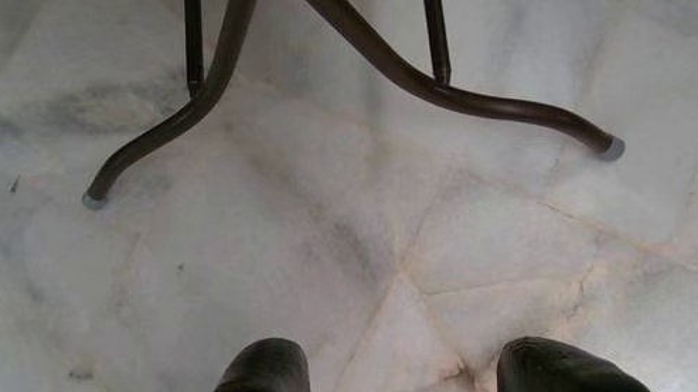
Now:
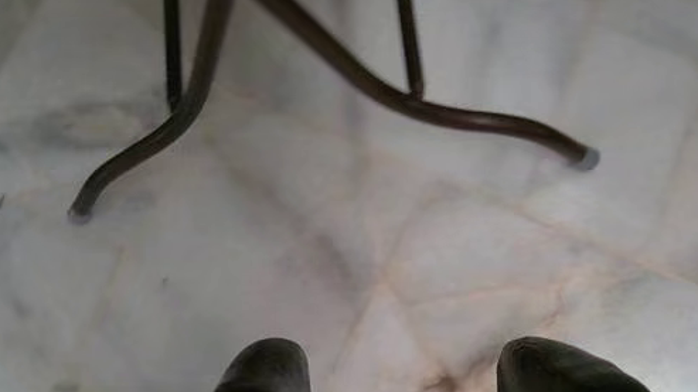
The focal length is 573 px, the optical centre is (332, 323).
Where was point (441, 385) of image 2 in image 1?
[459, 376]
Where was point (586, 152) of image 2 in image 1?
[611, 141]
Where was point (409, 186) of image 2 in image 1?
[430, 174]
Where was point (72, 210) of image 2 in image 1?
[88, 195]
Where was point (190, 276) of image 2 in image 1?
[207, 263]
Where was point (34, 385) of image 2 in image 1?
[49, 371]
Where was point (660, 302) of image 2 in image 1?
[684, 295]
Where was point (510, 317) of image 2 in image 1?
[531, 309]
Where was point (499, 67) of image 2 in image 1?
[522, 54]
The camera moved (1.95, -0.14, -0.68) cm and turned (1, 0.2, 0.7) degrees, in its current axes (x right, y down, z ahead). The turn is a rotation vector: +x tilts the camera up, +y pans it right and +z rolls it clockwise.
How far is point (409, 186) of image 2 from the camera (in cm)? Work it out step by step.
Match in image 1: (430, 174)
Lens distortion: small
With the camera's turn undone = (430, 174) rotated by (-1, -0.2, -0.7) degrees = (426, 184)
Shift in x = 426 - 409 = 17 px
Pixels from centre = 426 - 332 = 94 px
Depth = (focal length * move right - pixels from centre * move ahead) / shift = (573 * 1.95 - 94 * (-0.68)) / 17 = (1117.35 - (-63.92)) / 17 = 1181.27 / 17 = 69.5 cm
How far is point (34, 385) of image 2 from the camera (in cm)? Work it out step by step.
Match in image 1: (49, 371)
Lens distortion: small
With the camera's turn undone = (49, 371) rotated by (-1, -0.2, -0.7) degrees = (47, 385)
Shift in x = 47 - 34 = 13 px
Pixels from centre = 47 - 332 = -285 px
Depth = (focal length * move right - pixels from centre * move ahead) / shift = (573 * 1.95 - (-285) * (-0.68)) / 13 = (1117.35 - 193.8) / 13 = 923.55 / 13 = 71.0 cm
